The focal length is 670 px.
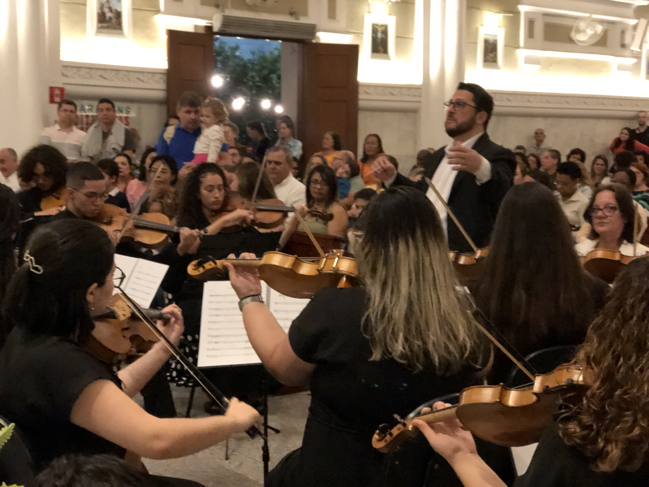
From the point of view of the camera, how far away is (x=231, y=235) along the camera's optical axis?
345cm

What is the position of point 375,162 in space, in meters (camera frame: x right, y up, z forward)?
(0.23, 0.37, 3.03)

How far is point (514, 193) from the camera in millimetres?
2178

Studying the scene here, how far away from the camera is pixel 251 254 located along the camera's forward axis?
233cm

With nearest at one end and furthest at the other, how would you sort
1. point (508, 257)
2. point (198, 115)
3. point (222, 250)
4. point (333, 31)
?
point (508, 257), point (222, 250), point (198, 115), point (333, 31)

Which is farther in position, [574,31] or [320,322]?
[574,31]

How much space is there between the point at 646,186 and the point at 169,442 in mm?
6360

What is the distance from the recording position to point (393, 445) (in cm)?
142

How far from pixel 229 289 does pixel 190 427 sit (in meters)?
1.05

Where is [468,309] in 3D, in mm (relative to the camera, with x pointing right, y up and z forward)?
(370, -169, 1725)

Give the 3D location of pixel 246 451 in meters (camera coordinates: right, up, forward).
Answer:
(-0.35, -0.94, 3.04)

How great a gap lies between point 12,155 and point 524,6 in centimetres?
812

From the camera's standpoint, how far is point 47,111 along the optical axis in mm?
7035

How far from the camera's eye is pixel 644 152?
9.63 metres

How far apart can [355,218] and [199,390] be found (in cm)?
171

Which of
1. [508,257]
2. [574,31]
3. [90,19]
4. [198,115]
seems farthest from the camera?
[574,31]

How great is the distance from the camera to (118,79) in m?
7.76

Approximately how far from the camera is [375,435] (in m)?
1.47

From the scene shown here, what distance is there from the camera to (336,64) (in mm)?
9031

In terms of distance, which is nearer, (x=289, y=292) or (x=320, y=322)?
(x=320, y=322)

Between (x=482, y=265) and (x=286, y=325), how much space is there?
2.62ft

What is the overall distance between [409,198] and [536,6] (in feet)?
32.9
